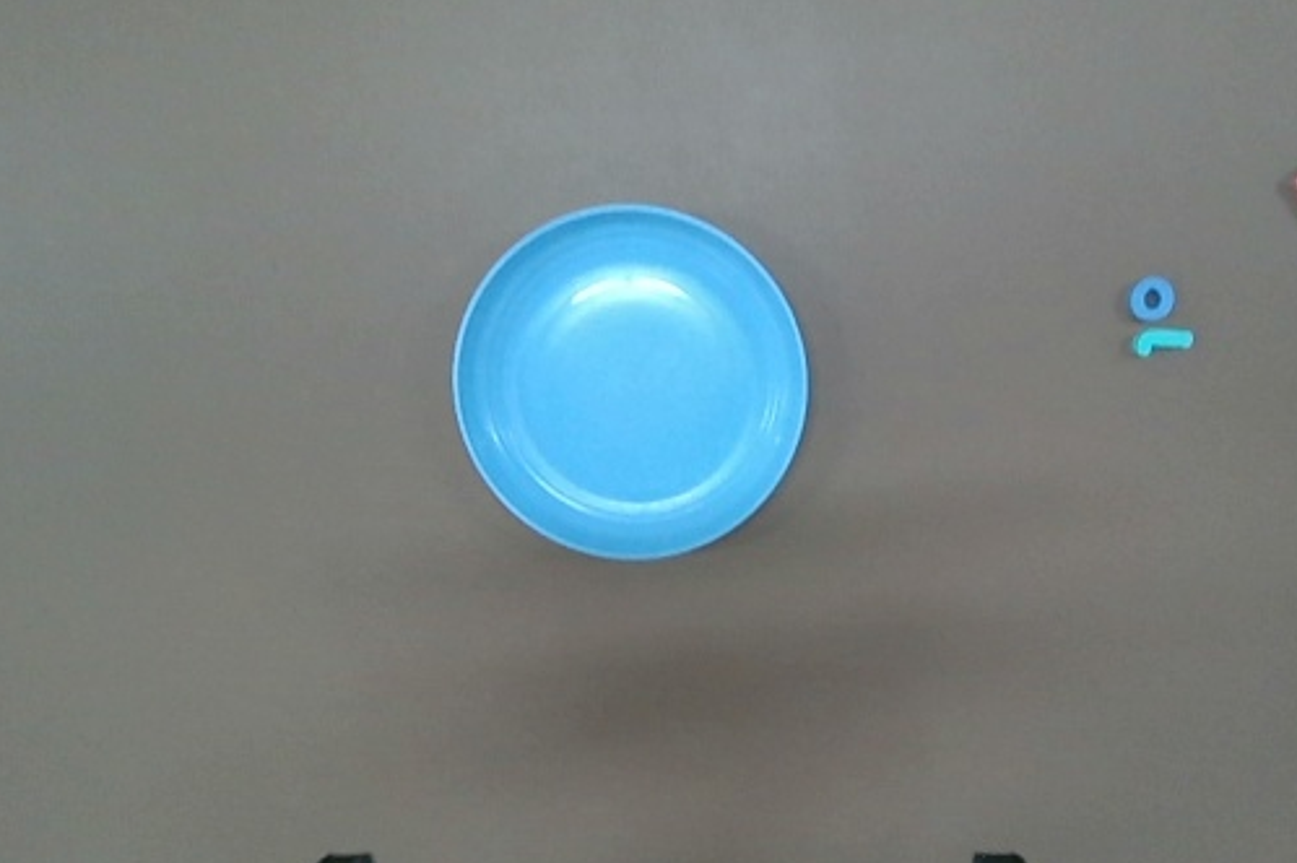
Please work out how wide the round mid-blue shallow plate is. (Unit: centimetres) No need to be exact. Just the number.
20
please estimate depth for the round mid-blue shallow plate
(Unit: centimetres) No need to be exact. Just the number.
58
